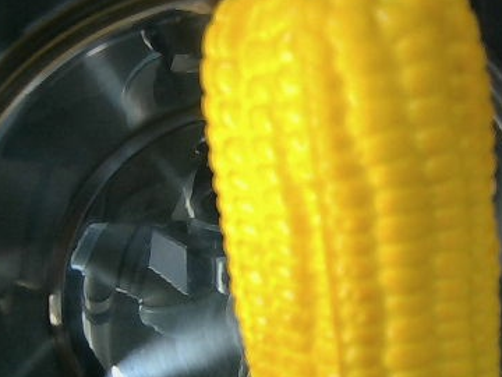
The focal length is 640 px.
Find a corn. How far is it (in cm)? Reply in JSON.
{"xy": [350, 115], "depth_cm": 9.6}
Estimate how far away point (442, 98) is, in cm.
10.0
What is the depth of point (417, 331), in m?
0.107
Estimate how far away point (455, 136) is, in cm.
10.2
